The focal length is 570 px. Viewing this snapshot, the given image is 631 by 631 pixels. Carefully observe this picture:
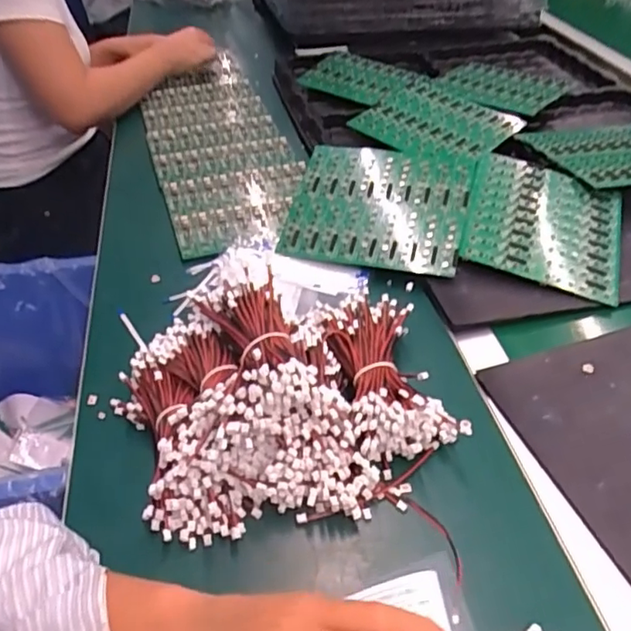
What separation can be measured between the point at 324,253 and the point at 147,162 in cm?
34.1

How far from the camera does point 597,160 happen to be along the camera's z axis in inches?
28.13

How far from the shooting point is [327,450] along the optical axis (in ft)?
1.380

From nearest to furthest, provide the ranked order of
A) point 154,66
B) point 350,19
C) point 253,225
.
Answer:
point 253,225
point 154,66
point 350,19

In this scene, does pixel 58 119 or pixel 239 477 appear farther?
pixel 58 119

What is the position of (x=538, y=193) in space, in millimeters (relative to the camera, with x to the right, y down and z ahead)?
(261, -142, 672)

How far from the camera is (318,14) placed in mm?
1096

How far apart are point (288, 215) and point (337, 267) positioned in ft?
0.367

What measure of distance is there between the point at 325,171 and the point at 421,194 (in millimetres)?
121

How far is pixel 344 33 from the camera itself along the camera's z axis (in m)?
1.102

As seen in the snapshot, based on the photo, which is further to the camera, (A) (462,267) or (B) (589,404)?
(A) (462,267)

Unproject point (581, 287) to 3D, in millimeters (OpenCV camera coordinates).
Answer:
(272, -29, 588)

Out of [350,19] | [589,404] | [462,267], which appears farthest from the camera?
[350,19]

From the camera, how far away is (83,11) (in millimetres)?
1725

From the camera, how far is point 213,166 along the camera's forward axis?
788 millimetres

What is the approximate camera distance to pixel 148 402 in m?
0.464

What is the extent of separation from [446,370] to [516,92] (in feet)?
1.912

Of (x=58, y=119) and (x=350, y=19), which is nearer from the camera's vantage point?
(x=58, y=119)

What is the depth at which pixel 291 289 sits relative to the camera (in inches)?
24.06

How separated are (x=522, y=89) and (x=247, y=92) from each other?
447mm

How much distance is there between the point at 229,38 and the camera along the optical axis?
137.0 cm

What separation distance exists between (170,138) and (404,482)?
63.1cm

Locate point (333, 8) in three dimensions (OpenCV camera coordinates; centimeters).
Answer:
(3.4, -57.0, 106.6)
